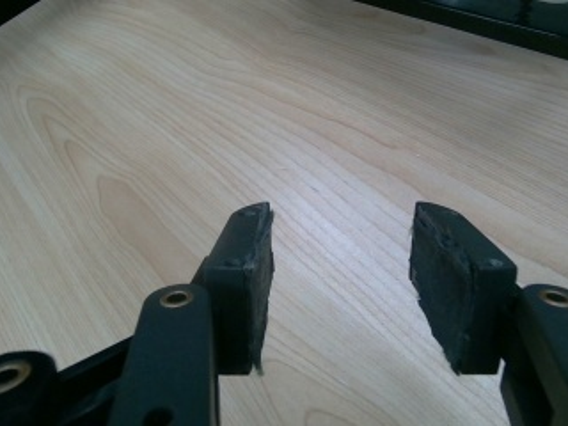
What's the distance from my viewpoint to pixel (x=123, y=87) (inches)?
12.5 in
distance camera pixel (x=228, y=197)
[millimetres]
227 mm
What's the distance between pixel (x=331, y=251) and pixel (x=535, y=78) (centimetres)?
15.5 cm
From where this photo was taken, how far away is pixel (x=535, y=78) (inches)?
8.3 in
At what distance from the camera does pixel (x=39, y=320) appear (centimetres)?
22.0 cm
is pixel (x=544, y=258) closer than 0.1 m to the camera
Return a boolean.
False
